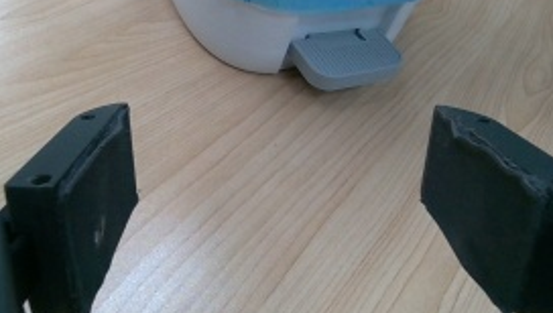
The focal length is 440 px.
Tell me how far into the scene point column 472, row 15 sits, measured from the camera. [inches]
About 15.7 in
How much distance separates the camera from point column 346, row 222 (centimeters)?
About 23.6 cm
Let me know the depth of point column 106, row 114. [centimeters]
About 9.7 cm
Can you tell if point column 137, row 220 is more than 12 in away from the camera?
No
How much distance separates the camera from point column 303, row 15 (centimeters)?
About 25.5 cm
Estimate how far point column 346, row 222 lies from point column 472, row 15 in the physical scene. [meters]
About 0.268 m
